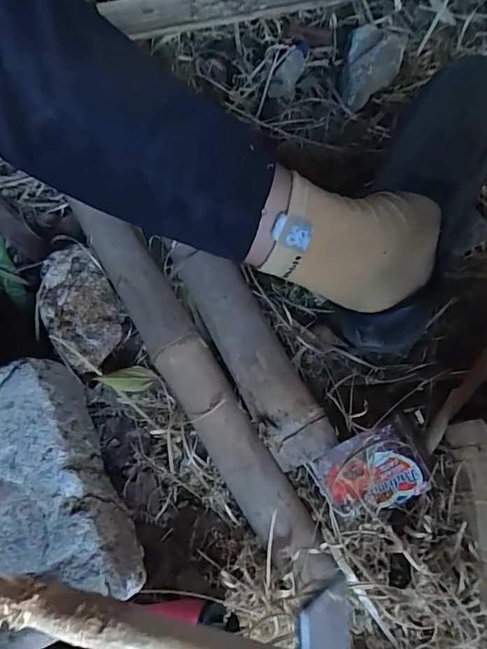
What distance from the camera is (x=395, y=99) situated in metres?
0.543

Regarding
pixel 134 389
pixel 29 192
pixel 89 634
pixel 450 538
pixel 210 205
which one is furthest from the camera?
pixel 29 192

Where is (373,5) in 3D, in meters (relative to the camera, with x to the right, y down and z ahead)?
(0.149, -0.364, 0.562)

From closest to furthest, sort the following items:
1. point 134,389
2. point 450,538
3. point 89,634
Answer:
point 89,634, point 450,538, point 134,389

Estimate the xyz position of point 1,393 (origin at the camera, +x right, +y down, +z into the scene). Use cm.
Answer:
(-17.9, 5.1, 36.3)

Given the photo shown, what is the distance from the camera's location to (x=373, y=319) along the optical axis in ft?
1.359

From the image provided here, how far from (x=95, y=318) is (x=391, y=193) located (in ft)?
0.913

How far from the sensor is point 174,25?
49.5cm

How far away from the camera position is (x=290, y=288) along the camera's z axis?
49.1cm

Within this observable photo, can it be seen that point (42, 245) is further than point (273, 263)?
Yes

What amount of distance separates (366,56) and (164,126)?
0.973 feet

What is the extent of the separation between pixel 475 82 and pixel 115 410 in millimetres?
428

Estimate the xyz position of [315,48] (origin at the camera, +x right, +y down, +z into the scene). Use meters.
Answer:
(0.077, -0.298, 0.533)

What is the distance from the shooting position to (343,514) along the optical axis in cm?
40.5

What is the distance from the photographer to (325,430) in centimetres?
40.4

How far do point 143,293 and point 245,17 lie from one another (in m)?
0.316

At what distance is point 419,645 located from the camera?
0.376m

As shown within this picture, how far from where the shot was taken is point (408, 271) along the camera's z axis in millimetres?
399

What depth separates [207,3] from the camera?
506mm

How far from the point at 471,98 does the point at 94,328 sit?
38.6 cm

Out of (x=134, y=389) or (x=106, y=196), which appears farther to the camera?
(x=134, y=389)

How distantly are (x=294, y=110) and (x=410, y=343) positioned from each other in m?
0.261

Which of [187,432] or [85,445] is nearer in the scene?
[85,445]
